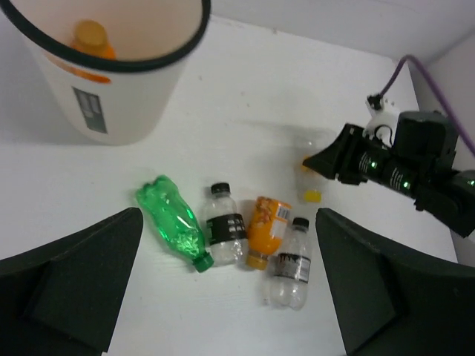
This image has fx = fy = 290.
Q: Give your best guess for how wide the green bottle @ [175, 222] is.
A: 2.2 in.
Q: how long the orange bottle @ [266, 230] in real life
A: 4.6 in.
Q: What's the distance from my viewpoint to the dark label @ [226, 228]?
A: 17.6 in.
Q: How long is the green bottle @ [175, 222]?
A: 6.0 in.
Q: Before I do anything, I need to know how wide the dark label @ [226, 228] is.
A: 2.1 in.
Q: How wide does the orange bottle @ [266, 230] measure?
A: 2.2 in.
